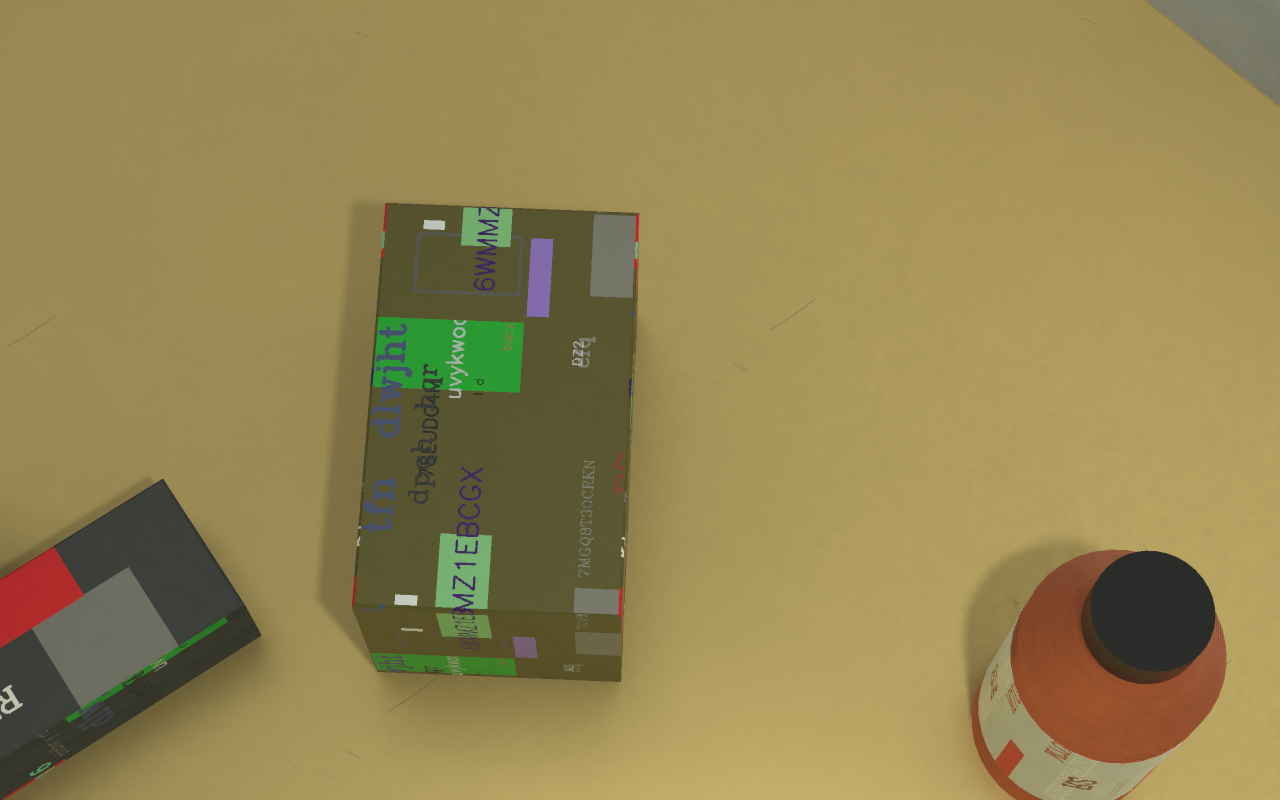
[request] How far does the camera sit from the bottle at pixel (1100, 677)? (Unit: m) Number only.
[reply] 0.602
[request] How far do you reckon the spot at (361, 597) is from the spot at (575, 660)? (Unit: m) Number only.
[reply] 0.074
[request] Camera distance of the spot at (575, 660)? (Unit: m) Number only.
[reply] 0.688
